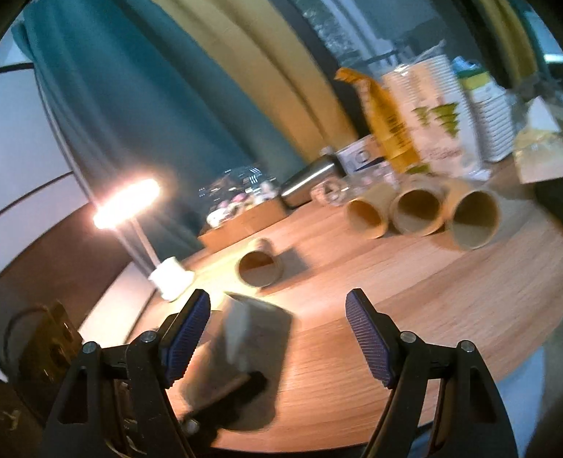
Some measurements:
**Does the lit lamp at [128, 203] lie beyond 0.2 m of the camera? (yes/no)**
yes

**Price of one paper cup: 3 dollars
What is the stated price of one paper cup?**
3 dollars

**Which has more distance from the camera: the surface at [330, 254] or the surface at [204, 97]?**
surface at [204, 97]

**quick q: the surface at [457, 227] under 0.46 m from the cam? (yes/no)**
yes

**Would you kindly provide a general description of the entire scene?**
The tilted view shows a wooden surface bearing several brown cup-like objects, a clear container of small items, an orange bag and other packages. A lit lamp stands on the left, with teal and tan curtains behind it. Black gripper fingers are visible in the foreground.

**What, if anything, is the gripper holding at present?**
Nothing is clearly held.

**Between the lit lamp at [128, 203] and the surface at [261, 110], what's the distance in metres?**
0.372

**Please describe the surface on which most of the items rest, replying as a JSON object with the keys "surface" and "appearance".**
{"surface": "tabletop", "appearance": "light brown, wood-like"}

